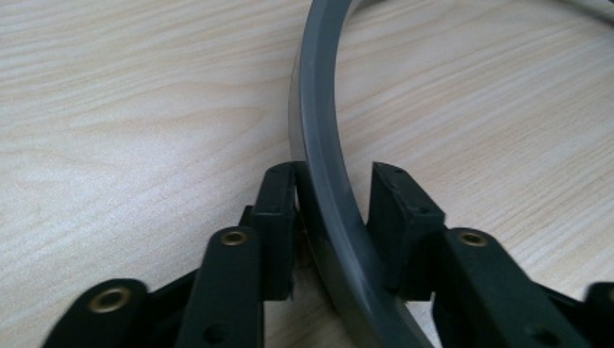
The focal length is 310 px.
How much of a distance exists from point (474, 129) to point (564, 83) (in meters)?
0.067

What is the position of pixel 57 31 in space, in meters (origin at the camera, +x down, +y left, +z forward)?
(-0.063, 0.110, 0.138)

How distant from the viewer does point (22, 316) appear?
0.090 metres

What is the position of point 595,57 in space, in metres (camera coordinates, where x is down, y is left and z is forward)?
(-0.064, -0.160, 0.171)

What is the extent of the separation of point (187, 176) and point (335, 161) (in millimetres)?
58

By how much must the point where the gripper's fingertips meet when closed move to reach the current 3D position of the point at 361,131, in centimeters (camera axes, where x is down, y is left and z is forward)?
(-2.4, -1.3, 1.9)

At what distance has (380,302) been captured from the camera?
0.243ft

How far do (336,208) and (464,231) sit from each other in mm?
30

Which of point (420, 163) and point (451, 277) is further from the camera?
point (420, 163)

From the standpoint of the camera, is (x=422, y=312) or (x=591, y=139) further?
(x=591, y=139)

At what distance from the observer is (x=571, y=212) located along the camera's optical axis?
0.125m

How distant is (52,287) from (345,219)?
0.090m

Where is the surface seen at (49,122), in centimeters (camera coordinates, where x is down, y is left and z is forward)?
(-1.9, 9.7, 11.8)

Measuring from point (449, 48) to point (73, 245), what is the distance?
0.602 feet

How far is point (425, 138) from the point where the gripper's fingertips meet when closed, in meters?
0.050

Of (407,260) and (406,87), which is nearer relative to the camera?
(407,260)

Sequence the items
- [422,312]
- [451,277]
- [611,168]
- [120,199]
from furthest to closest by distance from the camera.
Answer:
[611,168]
[120,199]
[422,312]
[451,277]

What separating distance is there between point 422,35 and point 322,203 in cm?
12.7

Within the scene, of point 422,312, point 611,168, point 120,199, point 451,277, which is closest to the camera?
point 451,277

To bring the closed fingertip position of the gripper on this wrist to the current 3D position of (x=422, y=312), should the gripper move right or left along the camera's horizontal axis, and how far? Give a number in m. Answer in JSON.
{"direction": "right", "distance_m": 0.022}

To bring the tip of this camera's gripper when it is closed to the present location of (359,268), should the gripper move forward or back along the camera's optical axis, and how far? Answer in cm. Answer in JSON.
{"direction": "back", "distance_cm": 3.6}

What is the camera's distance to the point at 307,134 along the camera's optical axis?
0.089m

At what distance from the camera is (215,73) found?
13.7 centimetres

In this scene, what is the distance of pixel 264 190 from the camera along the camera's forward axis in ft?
0.267

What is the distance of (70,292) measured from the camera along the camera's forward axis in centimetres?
9.4

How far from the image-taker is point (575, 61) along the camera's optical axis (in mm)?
167

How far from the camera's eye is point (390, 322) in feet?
0.235
